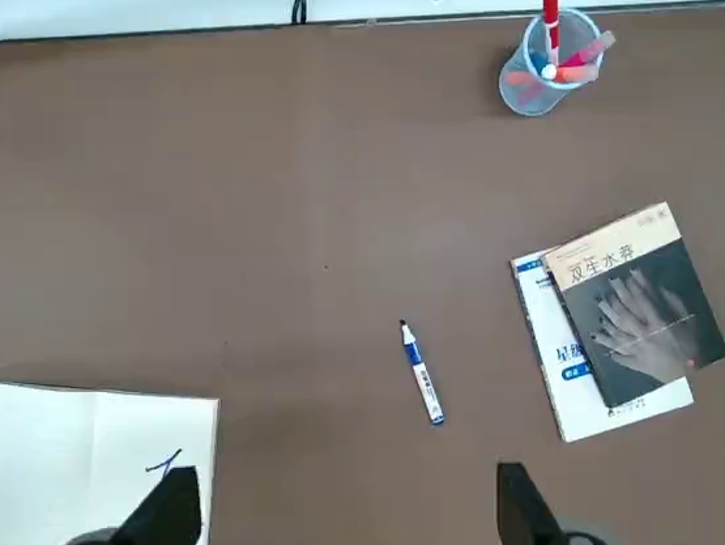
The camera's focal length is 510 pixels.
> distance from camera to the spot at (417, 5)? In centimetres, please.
64.8 centimetres
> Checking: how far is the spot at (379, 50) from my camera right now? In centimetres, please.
64.6 centimetres
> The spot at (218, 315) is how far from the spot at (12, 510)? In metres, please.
0.334 metres
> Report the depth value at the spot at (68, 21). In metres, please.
0.641 metres
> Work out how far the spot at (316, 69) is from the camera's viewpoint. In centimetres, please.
64.4 centimetres
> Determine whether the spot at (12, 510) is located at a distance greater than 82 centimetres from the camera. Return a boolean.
False
